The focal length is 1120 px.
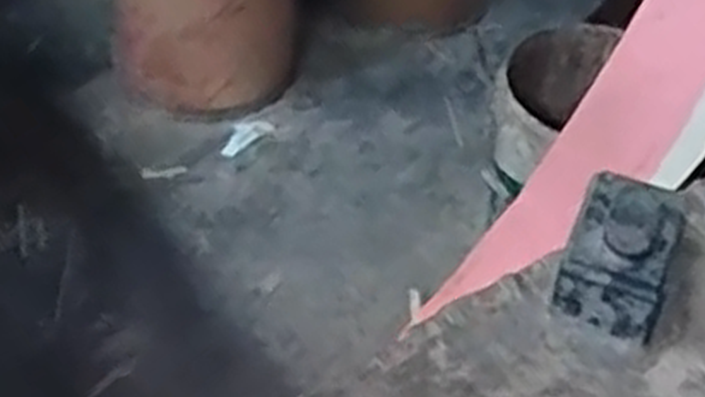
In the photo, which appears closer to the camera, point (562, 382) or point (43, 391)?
point (562, 382)

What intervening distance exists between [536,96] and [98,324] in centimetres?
76.0

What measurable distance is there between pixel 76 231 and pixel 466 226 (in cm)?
63.6

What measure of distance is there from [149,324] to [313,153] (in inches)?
18.84

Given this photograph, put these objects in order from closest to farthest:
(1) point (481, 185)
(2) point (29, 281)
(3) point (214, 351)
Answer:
(3) point (214, 351)
(2) point (29, 281)
(1) point (481, 185)

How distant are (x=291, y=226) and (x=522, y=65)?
0.456 meters

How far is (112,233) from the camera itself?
1.653 m

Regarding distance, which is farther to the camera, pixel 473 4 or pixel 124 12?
pixel 473 4

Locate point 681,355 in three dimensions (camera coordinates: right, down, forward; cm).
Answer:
(22.7, 10.8, 76.8)

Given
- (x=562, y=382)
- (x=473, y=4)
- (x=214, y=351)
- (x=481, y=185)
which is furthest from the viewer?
(x=473, y=4)

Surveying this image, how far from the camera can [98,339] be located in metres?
1.609

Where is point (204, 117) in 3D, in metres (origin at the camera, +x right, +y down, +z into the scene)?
(-0.253, -0.139, 1.923)

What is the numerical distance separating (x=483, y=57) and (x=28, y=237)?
900 mm

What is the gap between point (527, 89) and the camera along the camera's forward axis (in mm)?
1772

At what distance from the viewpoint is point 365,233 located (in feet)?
6.071

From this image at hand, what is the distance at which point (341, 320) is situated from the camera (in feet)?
5.684

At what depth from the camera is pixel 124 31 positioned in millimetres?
1853

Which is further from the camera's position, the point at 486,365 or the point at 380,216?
the point at 380,216

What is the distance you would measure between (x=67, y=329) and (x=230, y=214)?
1.059 feet

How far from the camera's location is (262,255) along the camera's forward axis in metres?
1.789

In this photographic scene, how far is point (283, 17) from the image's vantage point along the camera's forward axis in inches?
76.55

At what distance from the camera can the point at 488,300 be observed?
0.791 metres

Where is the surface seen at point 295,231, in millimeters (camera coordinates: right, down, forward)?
(-93, 54, 1822)
